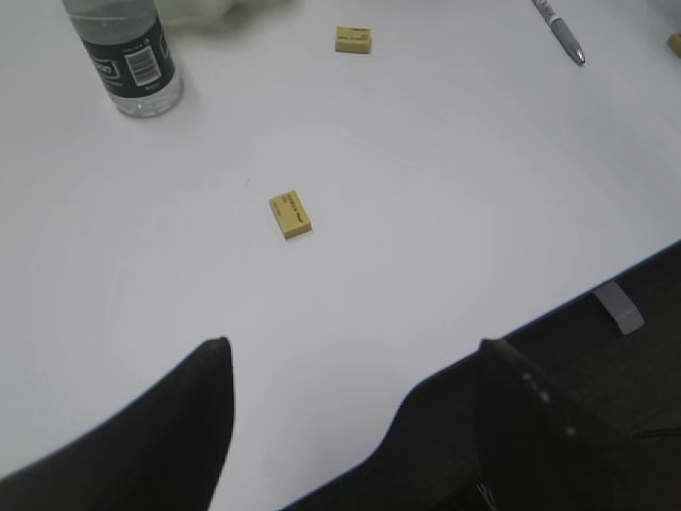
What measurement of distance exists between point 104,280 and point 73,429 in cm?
9.8

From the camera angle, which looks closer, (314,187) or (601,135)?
(314,187)

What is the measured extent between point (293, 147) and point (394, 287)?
0.482 feet

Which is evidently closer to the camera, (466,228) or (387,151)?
(466,228)

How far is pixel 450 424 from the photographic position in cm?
108.2

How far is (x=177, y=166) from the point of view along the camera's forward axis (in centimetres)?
41.7

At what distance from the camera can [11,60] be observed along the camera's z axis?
471 millimetres

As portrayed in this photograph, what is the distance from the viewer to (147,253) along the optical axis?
0.377 metres

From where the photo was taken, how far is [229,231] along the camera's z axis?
38.8 centimetres

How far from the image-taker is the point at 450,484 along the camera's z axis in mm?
1021

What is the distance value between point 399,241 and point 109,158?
0.240m

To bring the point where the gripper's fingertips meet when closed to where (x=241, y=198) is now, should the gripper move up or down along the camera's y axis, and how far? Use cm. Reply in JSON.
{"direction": "up", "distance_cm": 6.1}

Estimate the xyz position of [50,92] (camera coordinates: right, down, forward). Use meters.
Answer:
(-0.249, -0.124, 0.453)

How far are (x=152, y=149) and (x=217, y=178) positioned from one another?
0.062m

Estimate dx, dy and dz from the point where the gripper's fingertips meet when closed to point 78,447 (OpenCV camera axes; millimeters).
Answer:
(-40, -2, -45)

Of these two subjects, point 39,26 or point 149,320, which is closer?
point 149,320

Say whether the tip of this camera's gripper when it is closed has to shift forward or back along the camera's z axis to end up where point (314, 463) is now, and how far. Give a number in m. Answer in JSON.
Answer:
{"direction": "forward", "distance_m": 0.191}

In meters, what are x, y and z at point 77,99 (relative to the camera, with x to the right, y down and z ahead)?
(-0.224, -0.117, 0.450)

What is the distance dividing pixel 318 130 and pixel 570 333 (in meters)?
0.984

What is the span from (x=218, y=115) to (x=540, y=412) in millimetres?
405

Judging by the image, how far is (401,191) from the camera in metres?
0.410

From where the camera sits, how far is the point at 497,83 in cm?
46.9

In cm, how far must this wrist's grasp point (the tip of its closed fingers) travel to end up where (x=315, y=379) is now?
22.4

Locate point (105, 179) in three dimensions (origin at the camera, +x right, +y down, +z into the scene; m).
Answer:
(-0.182, -0.045, 0.409)

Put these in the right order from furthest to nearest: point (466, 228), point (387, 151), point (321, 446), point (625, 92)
point (625, 92), point (387, 151), point (466, 228), point (321, 446)

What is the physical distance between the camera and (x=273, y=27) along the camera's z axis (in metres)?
0.501

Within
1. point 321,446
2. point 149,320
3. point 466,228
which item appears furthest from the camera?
point 466,228
